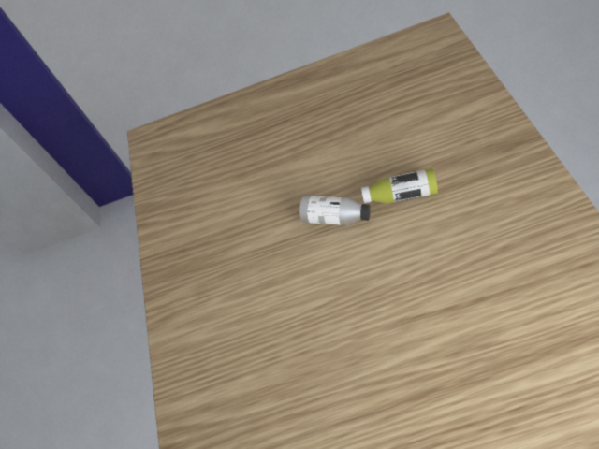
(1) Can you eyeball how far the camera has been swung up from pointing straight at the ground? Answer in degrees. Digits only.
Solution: 35
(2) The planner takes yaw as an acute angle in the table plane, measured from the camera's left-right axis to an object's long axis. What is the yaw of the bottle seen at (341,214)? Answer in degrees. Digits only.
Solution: 12
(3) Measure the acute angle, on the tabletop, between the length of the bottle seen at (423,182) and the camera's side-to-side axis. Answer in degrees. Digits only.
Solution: 5
